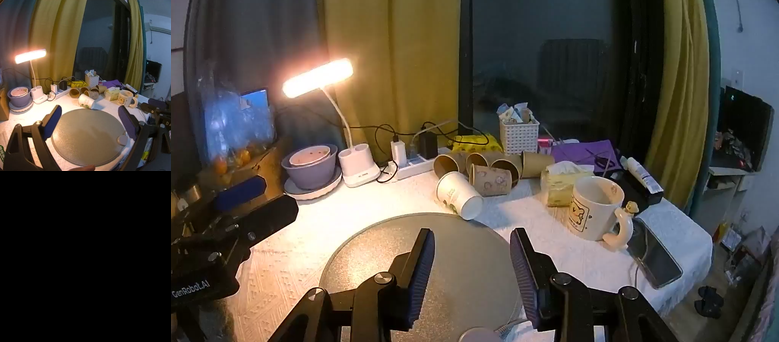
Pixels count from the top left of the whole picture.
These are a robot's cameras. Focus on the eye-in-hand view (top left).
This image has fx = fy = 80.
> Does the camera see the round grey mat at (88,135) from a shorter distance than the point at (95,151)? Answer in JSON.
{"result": false}
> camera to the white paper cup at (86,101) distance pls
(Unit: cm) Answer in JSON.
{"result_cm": 42.7}
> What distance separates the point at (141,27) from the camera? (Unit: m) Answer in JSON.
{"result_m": 0.820}
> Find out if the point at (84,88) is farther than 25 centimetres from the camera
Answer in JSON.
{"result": true}
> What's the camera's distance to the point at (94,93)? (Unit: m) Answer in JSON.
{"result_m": 0.509}
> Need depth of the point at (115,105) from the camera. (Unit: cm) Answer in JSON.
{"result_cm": 48.3}
